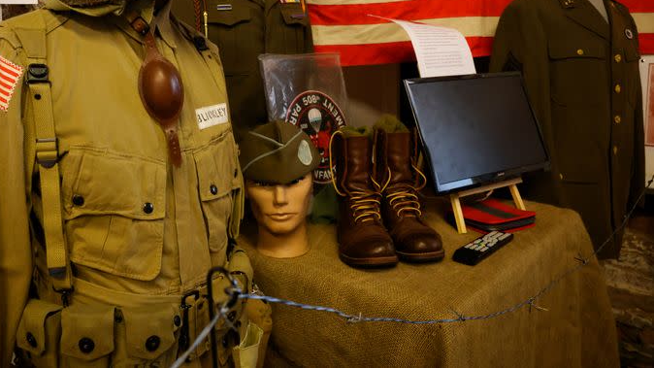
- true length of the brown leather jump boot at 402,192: 0.3 m.
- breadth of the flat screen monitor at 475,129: 0.4 m.
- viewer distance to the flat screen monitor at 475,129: 1.5 m.
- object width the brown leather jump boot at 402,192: 0.1 m.
